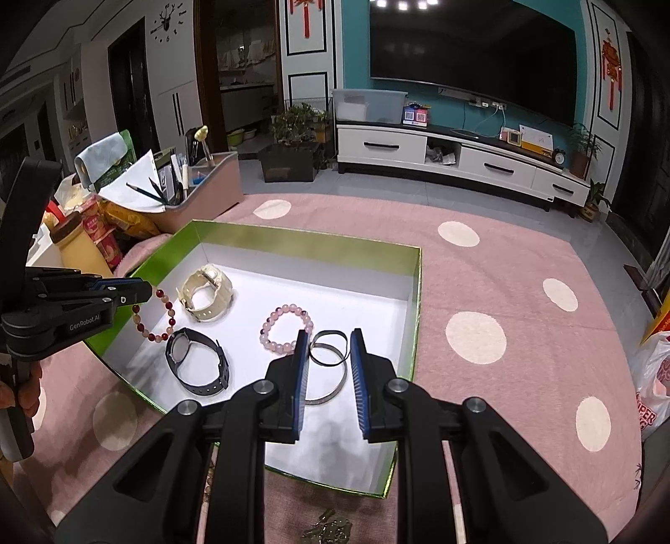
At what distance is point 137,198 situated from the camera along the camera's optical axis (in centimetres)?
35.8

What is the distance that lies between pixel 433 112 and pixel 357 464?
2080 mm

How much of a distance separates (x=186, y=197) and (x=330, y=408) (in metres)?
0.40

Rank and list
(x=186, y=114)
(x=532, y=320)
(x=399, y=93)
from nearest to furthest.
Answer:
1. (x=532, y=320)
2. (x=399, y=93)
3. (x=186, y=114)

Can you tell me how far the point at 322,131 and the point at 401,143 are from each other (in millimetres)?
598

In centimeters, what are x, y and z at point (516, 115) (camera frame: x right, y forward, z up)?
(140.9, 130.8, 119.5)

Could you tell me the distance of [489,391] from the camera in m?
0.19

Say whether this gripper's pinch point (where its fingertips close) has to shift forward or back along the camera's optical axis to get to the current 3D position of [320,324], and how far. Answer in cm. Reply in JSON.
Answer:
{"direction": "forward", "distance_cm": 13.0}

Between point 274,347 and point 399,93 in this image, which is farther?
point 399,93

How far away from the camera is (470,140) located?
4.450 feet

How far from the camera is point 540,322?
0.24 metres

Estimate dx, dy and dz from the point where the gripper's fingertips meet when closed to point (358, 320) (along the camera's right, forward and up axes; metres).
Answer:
(0.026, 0.132, -0.013)

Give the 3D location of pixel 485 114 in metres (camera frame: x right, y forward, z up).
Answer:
(1.163, 1.413, 1.183)

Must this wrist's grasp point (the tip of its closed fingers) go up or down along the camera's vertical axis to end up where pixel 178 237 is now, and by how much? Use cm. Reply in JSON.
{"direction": "up", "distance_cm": 7.9}

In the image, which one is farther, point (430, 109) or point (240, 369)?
point (430, 109)

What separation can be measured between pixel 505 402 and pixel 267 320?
0.25 metres

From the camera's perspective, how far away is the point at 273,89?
3.13m

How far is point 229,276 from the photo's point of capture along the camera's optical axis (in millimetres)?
317

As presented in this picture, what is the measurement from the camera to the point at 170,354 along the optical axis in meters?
0.20

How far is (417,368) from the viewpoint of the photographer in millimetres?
218

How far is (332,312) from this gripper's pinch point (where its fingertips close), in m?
0.14

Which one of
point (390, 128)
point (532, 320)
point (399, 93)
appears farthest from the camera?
point (390, 128)

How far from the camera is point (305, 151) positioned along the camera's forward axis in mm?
1558

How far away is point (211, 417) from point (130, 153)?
2.290 ft

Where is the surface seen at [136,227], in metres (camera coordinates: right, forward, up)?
(-0.341, 0.353, 0.078)

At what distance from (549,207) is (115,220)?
237.2cm
